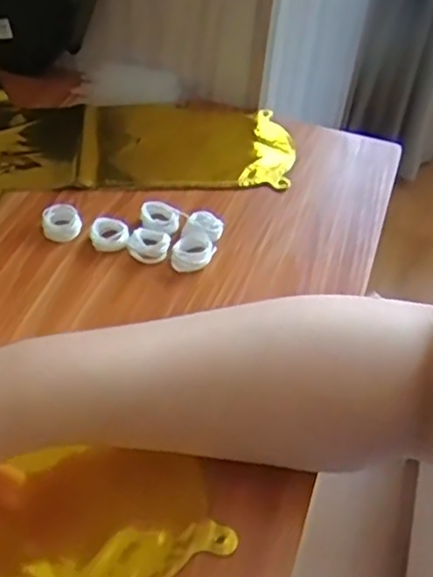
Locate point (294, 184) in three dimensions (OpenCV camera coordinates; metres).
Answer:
(0.064, -0.086, 0.565)

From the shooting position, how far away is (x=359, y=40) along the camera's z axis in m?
1.605

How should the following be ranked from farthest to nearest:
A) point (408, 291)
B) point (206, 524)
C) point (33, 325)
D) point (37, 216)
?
1. point (408, 291)
2. point (37, 216)
3. point (33, 325)
4. point (206, 524)

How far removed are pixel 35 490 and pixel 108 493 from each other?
1.52 inches

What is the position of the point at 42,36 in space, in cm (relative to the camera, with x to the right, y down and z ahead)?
(-16.8, -24.4, 63.8)

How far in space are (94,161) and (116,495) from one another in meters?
0.292

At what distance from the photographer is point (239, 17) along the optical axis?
1.960ft

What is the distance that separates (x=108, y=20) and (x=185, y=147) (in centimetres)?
15.1

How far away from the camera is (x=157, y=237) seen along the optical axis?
496 millimetres

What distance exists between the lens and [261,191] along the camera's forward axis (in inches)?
21.98

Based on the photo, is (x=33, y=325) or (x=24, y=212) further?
(x=24, y=212)

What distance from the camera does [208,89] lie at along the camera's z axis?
65.6 cm

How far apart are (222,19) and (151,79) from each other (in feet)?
0.299

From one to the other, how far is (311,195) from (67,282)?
0.213 meters

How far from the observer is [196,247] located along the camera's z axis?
48.8 centimetres

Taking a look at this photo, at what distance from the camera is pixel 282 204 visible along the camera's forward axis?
558 millimetres

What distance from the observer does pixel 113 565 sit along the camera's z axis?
1.094ft

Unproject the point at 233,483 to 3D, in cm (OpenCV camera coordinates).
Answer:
(0.8, 10.1, 35.9)

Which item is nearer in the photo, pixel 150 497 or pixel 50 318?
pixel 150 497

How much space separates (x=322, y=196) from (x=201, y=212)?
0.348ft

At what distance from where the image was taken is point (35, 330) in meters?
0.436

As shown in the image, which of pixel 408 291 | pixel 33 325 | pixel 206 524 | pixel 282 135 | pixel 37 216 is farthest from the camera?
pixel 408 291

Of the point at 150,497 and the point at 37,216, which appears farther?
the point at 37,216
